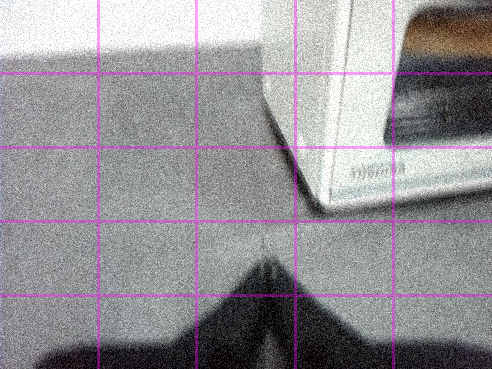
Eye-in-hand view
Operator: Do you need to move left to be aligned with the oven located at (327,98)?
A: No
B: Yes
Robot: A
